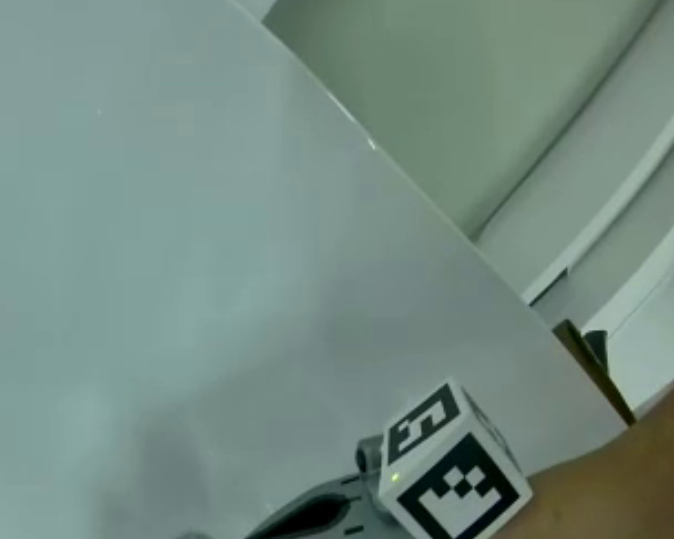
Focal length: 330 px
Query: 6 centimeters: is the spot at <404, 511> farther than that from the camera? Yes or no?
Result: yes
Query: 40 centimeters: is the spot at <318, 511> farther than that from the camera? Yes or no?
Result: no
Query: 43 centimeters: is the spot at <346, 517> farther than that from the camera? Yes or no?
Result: no
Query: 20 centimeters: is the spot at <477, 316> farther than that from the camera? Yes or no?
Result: yes
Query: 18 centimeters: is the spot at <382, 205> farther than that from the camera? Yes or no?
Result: yes
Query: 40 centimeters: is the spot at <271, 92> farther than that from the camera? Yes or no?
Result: no
